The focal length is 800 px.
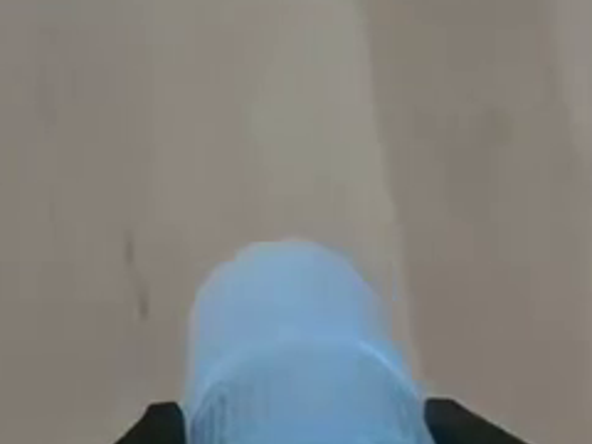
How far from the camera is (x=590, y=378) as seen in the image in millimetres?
224

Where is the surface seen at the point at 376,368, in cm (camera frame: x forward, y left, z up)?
(9.6, -1.0, -1.8)

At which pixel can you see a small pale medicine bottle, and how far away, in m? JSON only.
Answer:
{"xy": [297, 435], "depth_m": 0.083}

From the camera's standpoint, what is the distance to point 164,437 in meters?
0.089

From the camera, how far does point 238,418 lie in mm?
88

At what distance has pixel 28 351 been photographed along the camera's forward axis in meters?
0.221

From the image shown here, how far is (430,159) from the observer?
0.745ft

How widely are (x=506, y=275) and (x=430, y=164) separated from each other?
37mm

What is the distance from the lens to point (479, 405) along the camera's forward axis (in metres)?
0.223

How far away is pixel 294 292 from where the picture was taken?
0.116 metres

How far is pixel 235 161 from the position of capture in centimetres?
22.6

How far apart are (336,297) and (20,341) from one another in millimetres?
137

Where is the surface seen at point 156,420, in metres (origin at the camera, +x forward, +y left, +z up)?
(0.095, 0.017, -0.024)

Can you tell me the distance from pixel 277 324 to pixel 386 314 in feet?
0.401

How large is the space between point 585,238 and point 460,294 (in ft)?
0.123
